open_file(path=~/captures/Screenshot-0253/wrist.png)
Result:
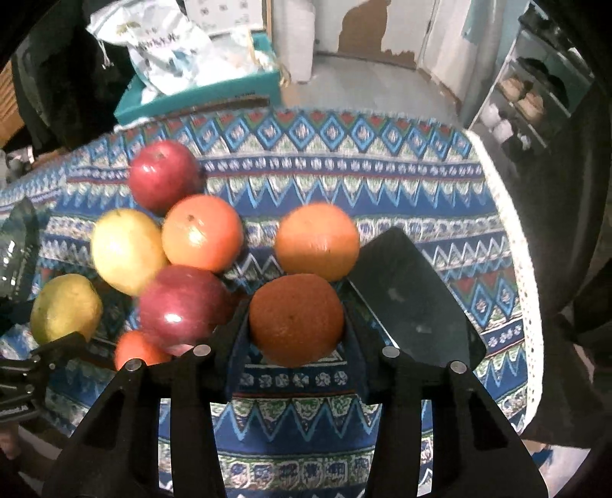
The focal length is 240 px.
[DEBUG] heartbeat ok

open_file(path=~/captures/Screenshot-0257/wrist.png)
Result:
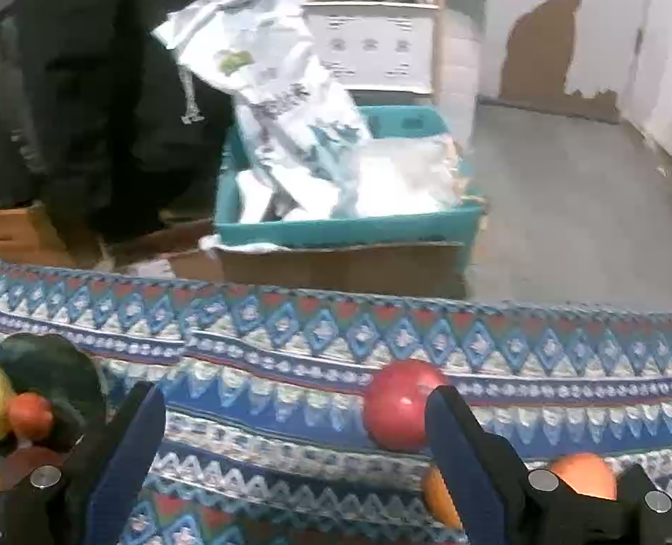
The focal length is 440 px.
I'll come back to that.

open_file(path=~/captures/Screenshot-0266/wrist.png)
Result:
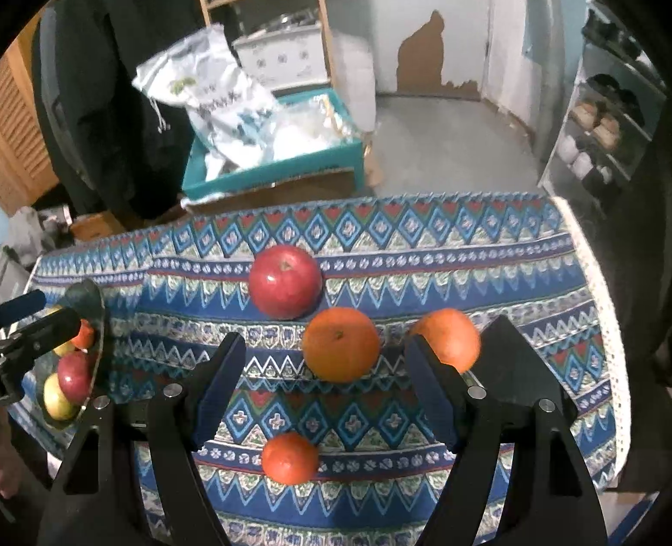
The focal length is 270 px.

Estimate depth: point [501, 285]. 10.4 inches
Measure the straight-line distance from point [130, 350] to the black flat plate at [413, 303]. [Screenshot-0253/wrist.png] 8.9 inches
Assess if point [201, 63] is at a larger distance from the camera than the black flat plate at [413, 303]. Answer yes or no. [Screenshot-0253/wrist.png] Yes
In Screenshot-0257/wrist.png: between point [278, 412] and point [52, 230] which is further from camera Point [52, 230]
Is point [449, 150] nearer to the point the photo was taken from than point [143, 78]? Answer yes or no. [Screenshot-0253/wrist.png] Yes
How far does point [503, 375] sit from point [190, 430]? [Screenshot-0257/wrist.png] 10.7 inches
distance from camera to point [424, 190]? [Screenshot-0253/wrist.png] 9.1 inches
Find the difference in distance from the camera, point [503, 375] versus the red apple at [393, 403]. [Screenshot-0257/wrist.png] 2.6 inches
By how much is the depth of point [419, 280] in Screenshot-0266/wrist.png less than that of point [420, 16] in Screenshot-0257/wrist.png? 13.1 inches
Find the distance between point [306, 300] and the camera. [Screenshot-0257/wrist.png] 16.0 inches
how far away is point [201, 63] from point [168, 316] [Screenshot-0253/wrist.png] 19.3 inches
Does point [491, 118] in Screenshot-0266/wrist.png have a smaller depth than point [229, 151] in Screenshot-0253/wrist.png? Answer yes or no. No
